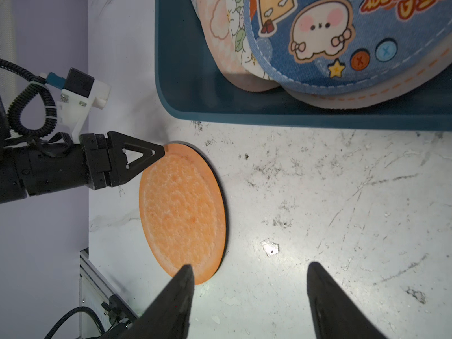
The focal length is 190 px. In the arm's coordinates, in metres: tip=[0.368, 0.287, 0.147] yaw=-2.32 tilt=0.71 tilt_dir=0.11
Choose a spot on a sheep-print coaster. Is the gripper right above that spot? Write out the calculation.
Sheep-print coaster: at (328, 47)
Going straight down, the gripper lands at: (316, 216)
Error right in the image: about 0.018 m
Error up in the image: about 0.141 m
Image right, in the arm's axes = (cos(yaw), sin(yaw)) = (cos(-2.32), sin(-2.32)) = (-0.681, -0.732)
Image up, in the arm's axes = (-sin(yaw), cos(yaw)) = (0.732, -0.681)
Move = error right * image right + error up * image up = 0.018 * (-0.681, -0.732) + 0.141 * (0.732, -0.681) = (0.091, -0.109) m
Goal = tip + move = (0.368, 0.287) + (0.091, -0.109) = (0.459, 0.178) m
Distance to move = sqrt(0.091^2 + (-0.109)^2) = 0.142 m
Lined up (within 0.02 m)? 0.142 >= 0.02, so no
